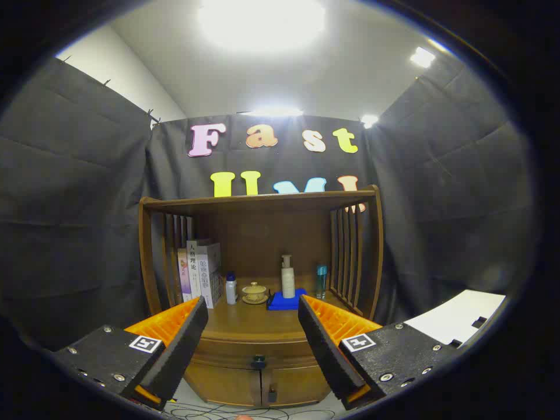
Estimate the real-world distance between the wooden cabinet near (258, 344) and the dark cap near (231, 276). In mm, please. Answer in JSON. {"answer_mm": 289}
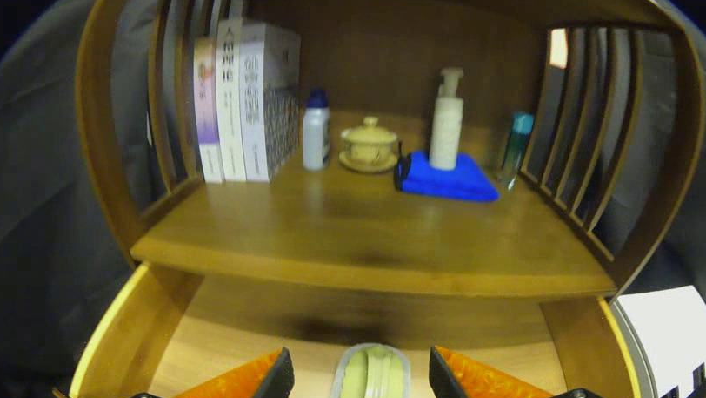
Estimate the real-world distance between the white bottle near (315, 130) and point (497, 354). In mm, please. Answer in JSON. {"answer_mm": 405}
